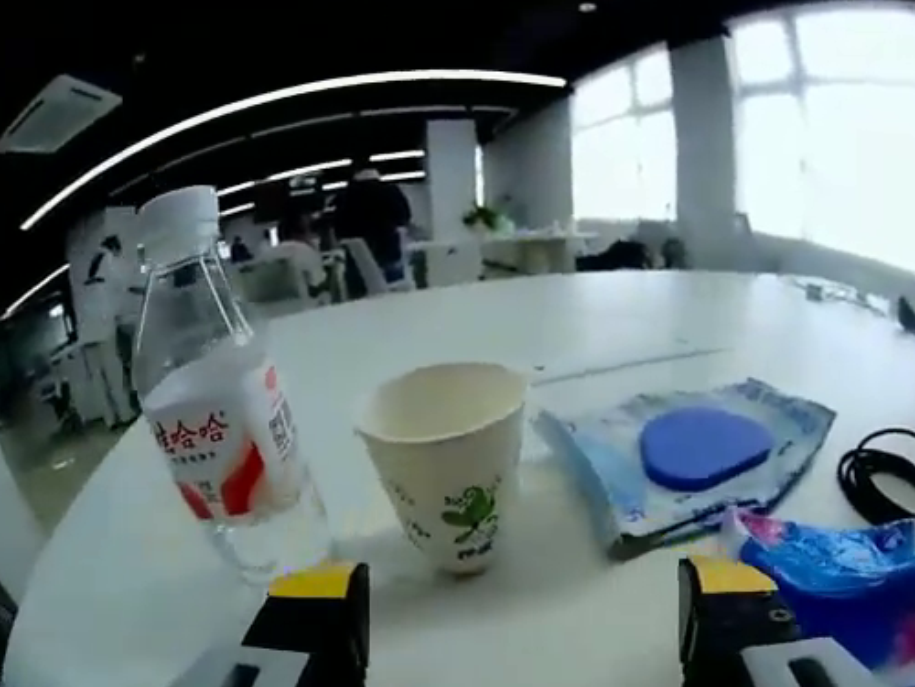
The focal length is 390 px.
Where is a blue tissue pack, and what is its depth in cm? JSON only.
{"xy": [639, 517], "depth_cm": 18.1}
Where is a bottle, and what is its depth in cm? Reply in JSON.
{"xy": [207, 380], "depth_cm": 9.4}
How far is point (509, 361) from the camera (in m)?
0.41
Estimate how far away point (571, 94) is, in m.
3.49
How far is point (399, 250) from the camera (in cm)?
222.8
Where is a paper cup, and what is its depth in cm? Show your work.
Pixel: (414, 413)
Endpoints: (428, 555), (445, 365)
Size in the image = sqrt((445 - 428)^2 + (555 - 365)^2) = 191 px
Real size: about 8.6 cm
Distance from the camera = focal length * real size / size in the image = 390 * 8.6 / 191 = 17.6 cm
